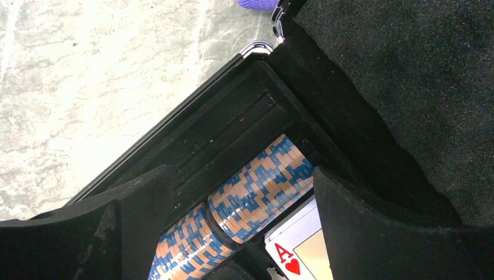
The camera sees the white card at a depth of 17.3 centimetres.
